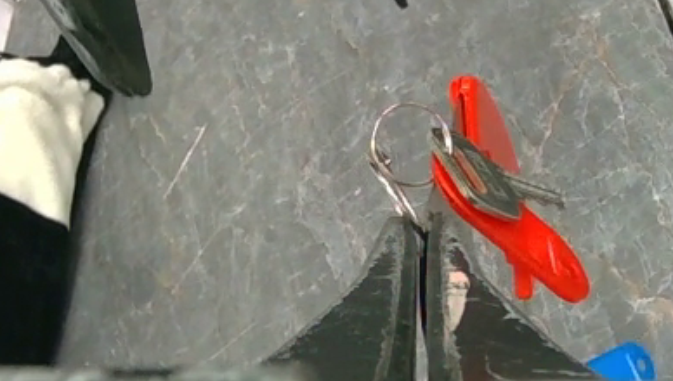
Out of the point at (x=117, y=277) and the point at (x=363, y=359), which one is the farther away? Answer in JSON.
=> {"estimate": "point at (x=117, y=277)"}
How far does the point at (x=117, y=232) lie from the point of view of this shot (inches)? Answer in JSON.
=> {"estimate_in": 25.8}
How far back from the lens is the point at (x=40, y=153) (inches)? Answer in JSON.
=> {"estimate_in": 25.7}
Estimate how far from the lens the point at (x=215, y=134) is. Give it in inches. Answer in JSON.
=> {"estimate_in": 24.7}
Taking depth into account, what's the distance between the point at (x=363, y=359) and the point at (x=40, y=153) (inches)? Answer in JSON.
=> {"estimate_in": 24.5}
